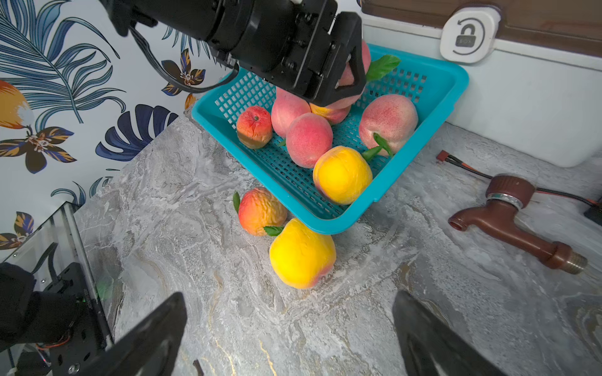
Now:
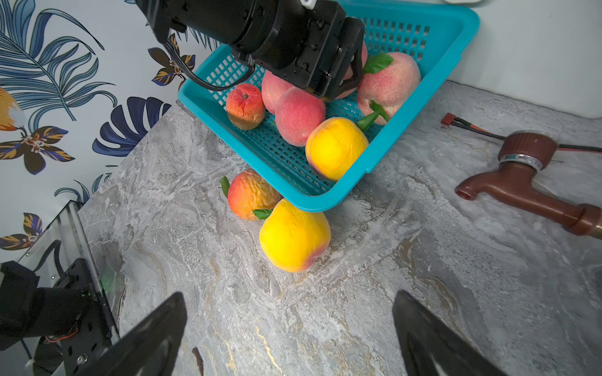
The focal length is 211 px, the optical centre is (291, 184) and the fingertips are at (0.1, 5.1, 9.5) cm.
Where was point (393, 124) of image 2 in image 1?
[398, 160]
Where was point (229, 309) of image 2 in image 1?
[233, 322]
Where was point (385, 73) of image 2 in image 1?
[394, 113]
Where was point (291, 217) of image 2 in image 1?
[302, 237]
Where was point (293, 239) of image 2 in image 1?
[303, 257]
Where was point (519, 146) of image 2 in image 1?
[503, 186]
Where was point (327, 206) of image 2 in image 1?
[339, 230]
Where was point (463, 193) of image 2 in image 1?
[456, 224]
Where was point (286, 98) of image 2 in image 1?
[298, 124]
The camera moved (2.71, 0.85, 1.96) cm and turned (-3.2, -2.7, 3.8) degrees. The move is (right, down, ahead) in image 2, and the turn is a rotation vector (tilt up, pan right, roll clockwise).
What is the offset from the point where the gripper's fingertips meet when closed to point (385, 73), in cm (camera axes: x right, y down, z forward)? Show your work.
In image 1: (394, 113)
Lens distortion: small, but non-square pixels can throw off triangulation
Estimated depth ~ 24.7 cm
Right of the camera ~ 11.0 cm
Down from the camera ~ -12.2 cm
From the fingertips = (right, down, depth) - fingertips = (11.0, -12.2, 24.7) - (0.1, 5.1, 9.5) = (10.9, -17.3, 15.2) cm
Would the fingertips close on that exact spot? no
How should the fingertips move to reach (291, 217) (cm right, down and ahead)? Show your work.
In image 1: (302, 237)
Lens distortion: small
Corrected for the turn = (302, 237) rotated by (3.2, 2.7, -3.8) degrees = (315, 224)
Shift in x = 315 - 291 = 24 px
Pixels from centre = 315 - 291 = 24 px
Depth = (focal length * move right - pixels from centre * move ahead) / shift = (211 * 2.71 - 24 * 1.96) / 24 = (571.81 - 47.04) / 24 = 524.77 / 24 = 21.9 cm
Right of the camera ~ 0.0 cm
Down from the camera ~ 3.2 cm
From the fingertips = (right, down, depth) - fingertips = (0.0, 3.2, 21.9) - (0.1, 5.1, 9.5) = (-0.1, -1.9, 12.4) cm
Would the fingertips close on that exact spot? no
